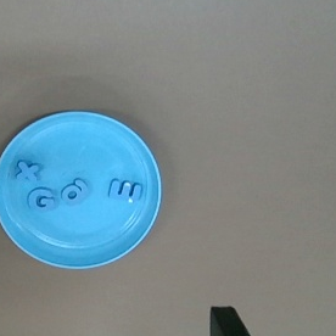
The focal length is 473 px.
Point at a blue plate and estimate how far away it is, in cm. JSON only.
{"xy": [77, 245], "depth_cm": 58.9}
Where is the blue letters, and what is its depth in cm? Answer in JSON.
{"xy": [73, 192], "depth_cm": 57.2}
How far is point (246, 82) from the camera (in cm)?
54.6
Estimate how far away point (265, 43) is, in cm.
53.5
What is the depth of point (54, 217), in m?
0.579
